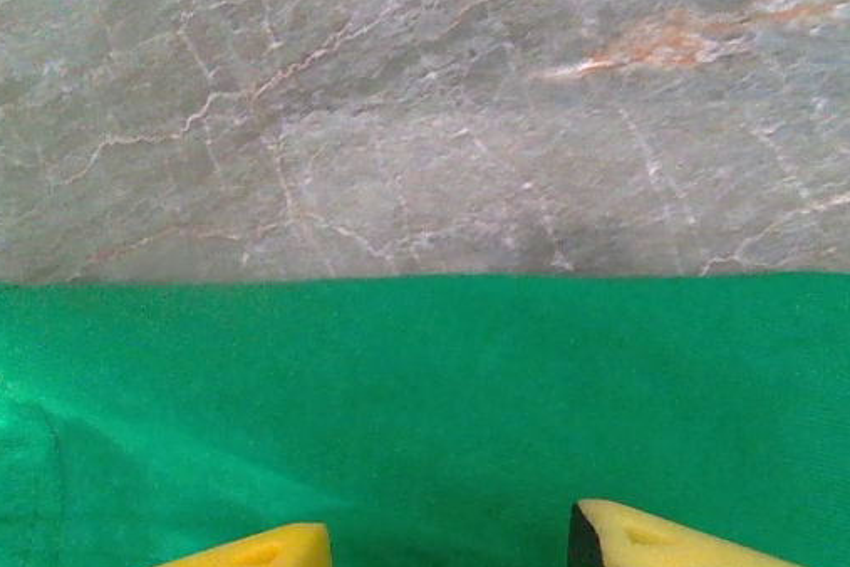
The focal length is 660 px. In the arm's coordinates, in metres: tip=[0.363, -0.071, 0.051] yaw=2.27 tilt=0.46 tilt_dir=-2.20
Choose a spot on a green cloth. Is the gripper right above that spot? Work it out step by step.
Green cloth: pixel (795, 416)
Going straight down, the gripper lands at: (465, 487)
Gap right in the picture ≈ 0.055 m
Gap up in the picture ≈ 0.014 m
Picture right, in the arm's axes = (cos(yaw), sin(yaw)) = (cos(2.27), sin(2.27)) = (-0.644, 0.765)
Picture up, in the arm's axes = (-sin(yaw), cos(yaw)) = (-0.765, -0.644)
Move = gap right × picture right + gap up × picture up = 0.055 × (-0.644, 0.765) + 0.014 × (-0.765, -0.644) = (-0.046, 0.033) m
Target = tip + move = (0.363, -0.071) + (-0.046, 0.033) = (0.317, -0.038) m
Distance to move = √((-0.046)² + 0.033²) = 0.057 m
Lined up (within 0.02 m)? 0.057 ≥ 0.02, so no
